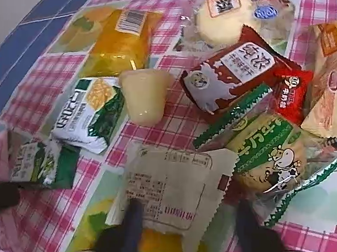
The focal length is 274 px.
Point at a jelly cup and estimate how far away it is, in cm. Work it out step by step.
Pixel: (144, 94)
Edge pixels: (144, 69), (153, 125)
Size in the image = √((153 − 144)² + (125 − 69)²) = 57 px
True size ≈ 4.5 cm
Depth = focal length × true size ÷ size in the image = 274 × 4.5 ÷ 57 = 21.6 cm
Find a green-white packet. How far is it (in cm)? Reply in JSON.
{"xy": [88, 113], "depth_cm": 22.4}
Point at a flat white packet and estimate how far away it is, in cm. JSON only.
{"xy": [176, 189], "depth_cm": 16.2}
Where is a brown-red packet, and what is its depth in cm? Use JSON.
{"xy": [230, 78], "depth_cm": 19.0}
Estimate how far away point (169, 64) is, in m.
0.259
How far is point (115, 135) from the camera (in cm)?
23.6
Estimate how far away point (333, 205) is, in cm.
14.4
